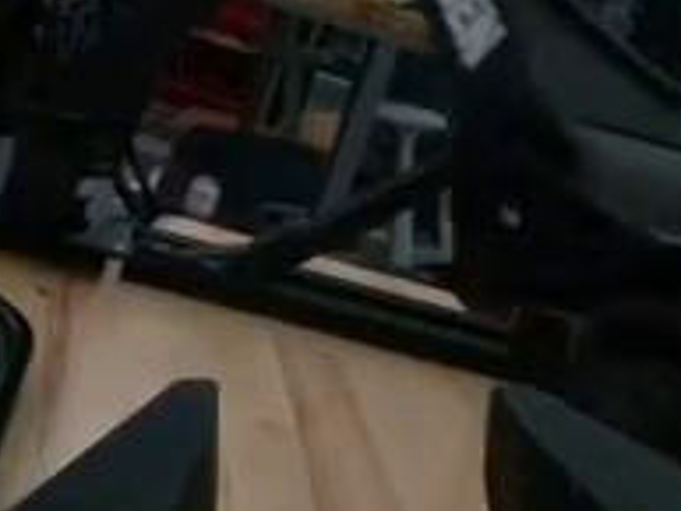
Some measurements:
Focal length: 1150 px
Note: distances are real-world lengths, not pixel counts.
Euclidean the point at (463,177)–the point at (368,29): 200.5 centimetres
the point at (460,382) depth estimate: 79.0 centimetres
the point at (15,410) distance to camera: 52.7 centimetres
camera depth of the point at (368,29): 230.0 centimetres
the point at (548,213) distance to camera: 30.7 centimetres
